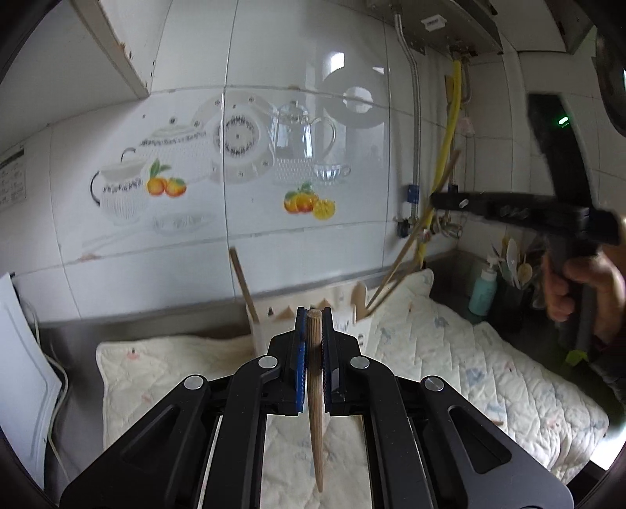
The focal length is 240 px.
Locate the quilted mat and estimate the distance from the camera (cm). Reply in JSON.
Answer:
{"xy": [488, 371], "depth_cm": 32.7}

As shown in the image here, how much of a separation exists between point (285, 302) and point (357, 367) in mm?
295

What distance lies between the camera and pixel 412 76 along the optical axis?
36.4cm

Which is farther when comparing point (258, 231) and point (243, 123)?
point (258, 231)

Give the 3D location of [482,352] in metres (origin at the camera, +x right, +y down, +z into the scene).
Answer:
(0.344, 0.204, 0.379)

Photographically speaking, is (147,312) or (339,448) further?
(147,312)

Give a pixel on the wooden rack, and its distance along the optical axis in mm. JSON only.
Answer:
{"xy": [352, 309], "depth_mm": 336}

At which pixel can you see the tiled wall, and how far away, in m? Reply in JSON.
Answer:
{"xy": [305, 255], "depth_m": 0.447}

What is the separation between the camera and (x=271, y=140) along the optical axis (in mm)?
354

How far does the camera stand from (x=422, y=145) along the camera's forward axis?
19.38 inches

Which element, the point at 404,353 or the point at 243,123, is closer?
the point at 243,123

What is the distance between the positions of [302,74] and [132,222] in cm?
37.1

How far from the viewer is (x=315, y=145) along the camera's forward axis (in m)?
0.39

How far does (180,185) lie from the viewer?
313 millimetres

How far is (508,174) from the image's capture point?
46.6cm

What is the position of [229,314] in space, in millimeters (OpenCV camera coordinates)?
(-149, 106, 391)

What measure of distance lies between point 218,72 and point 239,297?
0.39m

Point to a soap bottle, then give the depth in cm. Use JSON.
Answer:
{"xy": [483, 289], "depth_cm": 50.8}

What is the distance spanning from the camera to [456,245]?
0.66m

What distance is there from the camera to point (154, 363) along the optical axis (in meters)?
0.32

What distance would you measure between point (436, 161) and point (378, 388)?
61.2 centimetres
